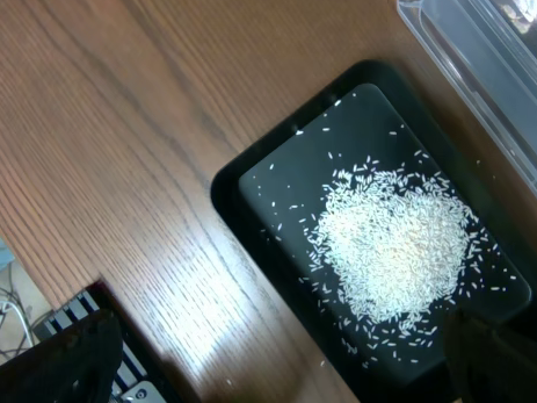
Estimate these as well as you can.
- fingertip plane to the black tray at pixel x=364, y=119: 10.5 inches.
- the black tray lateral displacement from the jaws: 3.1 inches right.
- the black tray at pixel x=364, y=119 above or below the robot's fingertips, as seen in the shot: Above.
